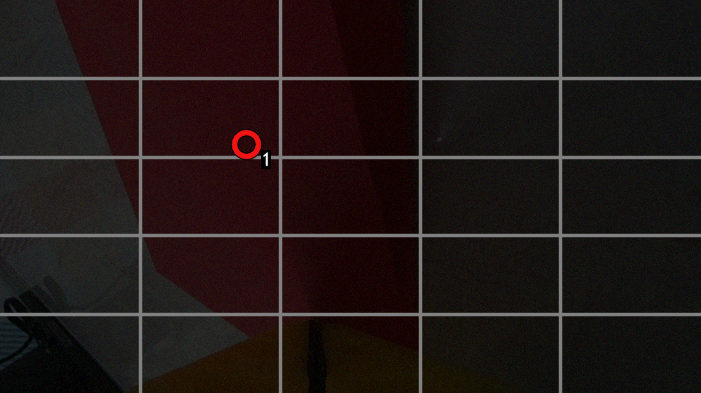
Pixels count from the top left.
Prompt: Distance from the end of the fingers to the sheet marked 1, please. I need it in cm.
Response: 4.3 cm

